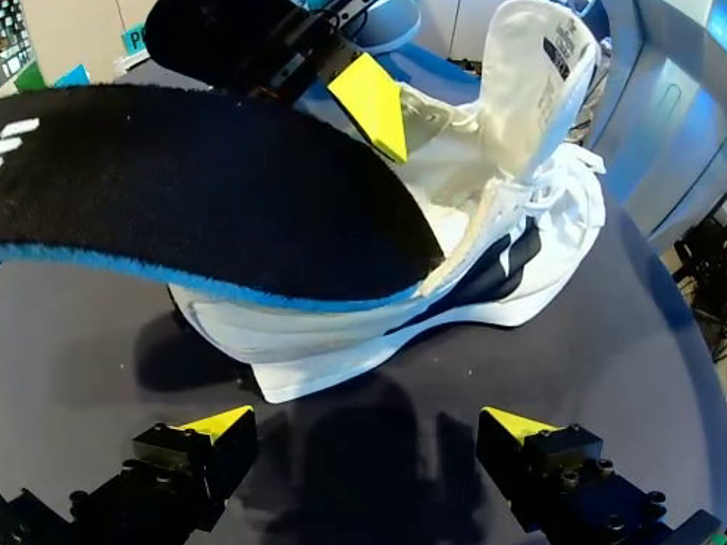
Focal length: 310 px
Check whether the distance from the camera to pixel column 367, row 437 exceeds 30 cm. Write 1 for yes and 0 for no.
0
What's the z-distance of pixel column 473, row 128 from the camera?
14 cm
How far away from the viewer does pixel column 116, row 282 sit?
20 cm
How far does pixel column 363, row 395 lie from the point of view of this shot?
16 cm
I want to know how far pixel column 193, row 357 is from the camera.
17 cm
